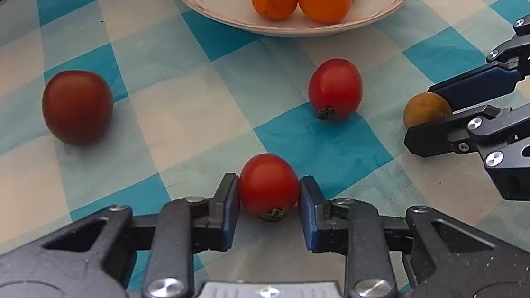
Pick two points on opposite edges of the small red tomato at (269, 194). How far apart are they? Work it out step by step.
True size ≈ 2.8 cm
Endpoints: (269, 153), (269, 220)
Apparent size = 220 − 153 = 67 px
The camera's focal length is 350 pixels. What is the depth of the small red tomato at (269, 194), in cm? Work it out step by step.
Distance from the camera = focal length × true size ÷ apparent size = 350 × 2.8 ÷ 67 = 14.6 cm
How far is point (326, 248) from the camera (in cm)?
10.2
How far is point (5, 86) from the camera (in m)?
0.209
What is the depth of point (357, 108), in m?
0.197
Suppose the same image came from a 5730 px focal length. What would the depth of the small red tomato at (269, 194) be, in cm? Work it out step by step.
Distance from the camera = focal length × true size ÷ apparent size = 5730 × 2.8 ÷ 67 = 239.5 cm
